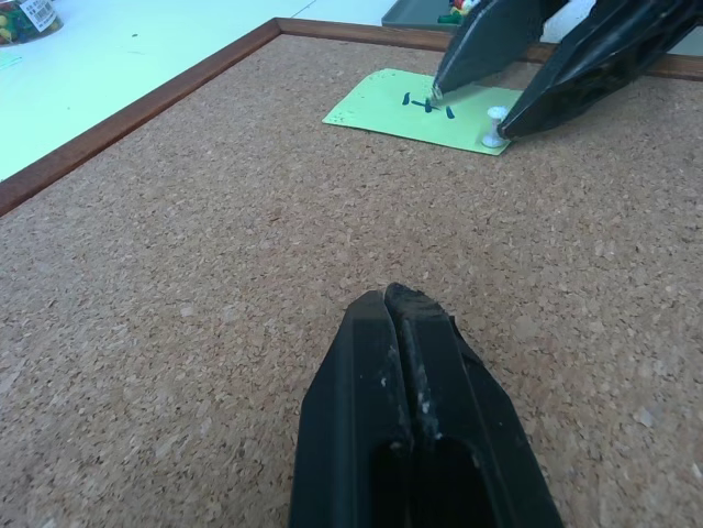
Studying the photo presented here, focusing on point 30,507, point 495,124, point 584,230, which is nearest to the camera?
point 30,507

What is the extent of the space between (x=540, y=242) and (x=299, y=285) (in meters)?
0.067

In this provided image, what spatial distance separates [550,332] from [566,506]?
0.037m

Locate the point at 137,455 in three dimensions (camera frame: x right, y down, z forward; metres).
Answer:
(-0.045, 0.040, 0.090)

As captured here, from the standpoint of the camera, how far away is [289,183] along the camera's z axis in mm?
147

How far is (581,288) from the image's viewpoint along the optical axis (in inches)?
4.17

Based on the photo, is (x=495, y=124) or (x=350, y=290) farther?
(x=495, y=124)

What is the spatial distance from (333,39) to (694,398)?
0.228 m

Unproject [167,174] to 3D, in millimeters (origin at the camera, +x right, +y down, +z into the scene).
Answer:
(-69, -35, 159)

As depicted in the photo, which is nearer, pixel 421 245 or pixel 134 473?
pixel 134 473

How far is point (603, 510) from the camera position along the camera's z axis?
0.075 m

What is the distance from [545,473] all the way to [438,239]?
6.4 centimetres

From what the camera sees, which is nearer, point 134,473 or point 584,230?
point 134,473

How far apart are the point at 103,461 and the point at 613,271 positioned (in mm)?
127

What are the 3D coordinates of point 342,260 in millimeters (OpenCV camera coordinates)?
(-3, -2, 121)

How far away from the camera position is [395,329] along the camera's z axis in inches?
3.25

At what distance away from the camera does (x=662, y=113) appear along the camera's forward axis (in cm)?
15.2

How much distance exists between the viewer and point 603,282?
4.19 inches

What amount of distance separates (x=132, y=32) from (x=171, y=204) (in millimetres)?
248

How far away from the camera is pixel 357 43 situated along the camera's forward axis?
225 mm

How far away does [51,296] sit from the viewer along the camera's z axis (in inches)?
4.85

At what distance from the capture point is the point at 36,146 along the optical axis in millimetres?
209

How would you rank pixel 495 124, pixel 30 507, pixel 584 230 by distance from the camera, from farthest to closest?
pixel 495 124, pixel 584 230, pixel 30 507
